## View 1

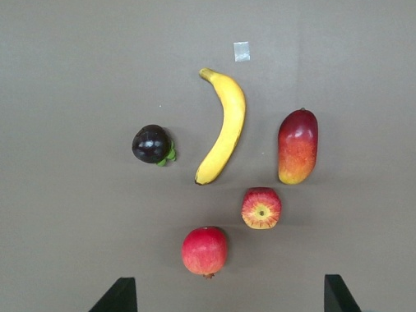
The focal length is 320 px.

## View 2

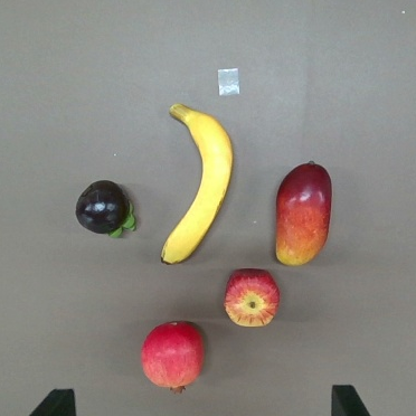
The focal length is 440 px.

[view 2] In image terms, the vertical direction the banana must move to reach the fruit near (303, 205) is down.
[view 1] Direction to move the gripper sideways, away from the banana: right.
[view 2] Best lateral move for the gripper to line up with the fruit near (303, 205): right.
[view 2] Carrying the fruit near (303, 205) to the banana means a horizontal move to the left in the frame.
